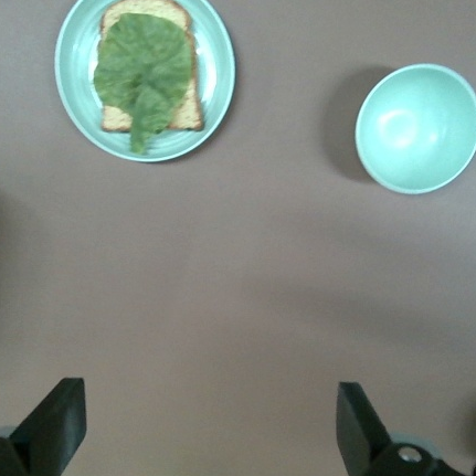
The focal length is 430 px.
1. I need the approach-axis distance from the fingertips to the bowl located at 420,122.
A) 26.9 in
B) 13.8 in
B
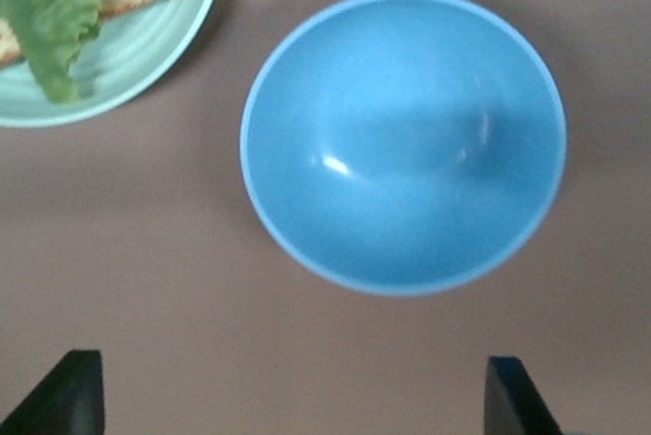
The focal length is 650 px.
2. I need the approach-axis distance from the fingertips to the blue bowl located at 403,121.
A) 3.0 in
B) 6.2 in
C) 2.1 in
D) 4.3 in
B
